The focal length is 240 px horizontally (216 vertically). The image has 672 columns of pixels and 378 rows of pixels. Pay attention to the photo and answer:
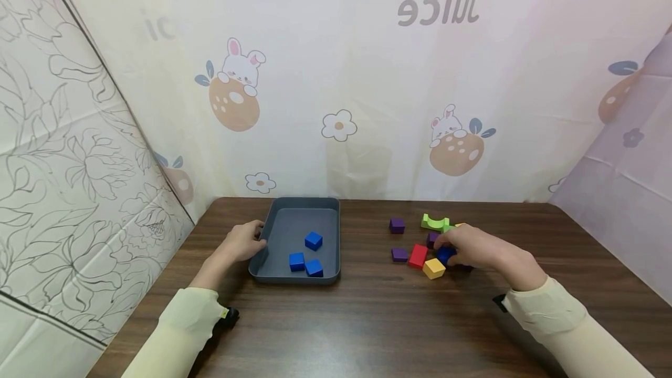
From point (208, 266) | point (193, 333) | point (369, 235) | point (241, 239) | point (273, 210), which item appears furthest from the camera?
point (273, 210)

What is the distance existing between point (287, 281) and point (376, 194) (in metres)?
0.354

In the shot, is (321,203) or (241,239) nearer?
(241,239)

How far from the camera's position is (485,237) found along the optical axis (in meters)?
0.408

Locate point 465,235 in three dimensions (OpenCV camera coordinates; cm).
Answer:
(24.5, 8.9, 43.4)

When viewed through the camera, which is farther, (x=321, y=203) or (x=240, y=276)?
(x=321, y=203)

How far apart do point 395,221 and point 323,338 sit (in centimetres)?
32.8

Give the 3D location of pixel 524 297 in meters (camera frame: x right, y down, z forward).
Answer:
(0.281, 0.171, 0.349)

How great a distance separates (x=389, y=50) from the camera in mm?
492

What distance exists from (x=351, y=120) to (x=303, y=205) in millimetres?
288

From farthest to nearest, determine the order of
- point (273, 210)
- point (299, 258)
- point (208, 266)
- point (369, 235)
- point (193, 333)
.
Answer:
point (273, 210)
point (369, 235)
point (299, 258)
point (208, 266)
point (193, 333)

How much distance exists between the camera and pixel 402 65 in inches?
19.98

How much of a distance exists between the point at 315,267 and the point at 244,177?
0.359m

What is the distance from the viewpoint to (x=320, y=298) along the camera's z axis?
47.8 centimetres

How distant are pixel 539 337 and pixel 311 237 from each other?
419mm

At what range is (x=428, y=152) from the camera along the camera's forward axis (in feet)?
2.071

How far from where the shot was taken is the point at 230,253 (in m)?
0.443

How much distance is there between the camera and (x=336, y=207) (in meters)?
0.678

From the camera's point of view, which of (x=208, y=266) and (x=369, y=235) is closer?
(x=208, y=266)

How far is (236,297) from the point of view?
48.2 cm

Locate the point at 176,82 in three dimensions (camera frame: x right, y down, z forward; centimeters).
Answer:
(-32.8, -25.8, 53.2)

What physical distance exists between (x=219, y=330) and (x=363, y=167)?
0.501 metres

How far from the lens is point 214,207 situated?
727 mm
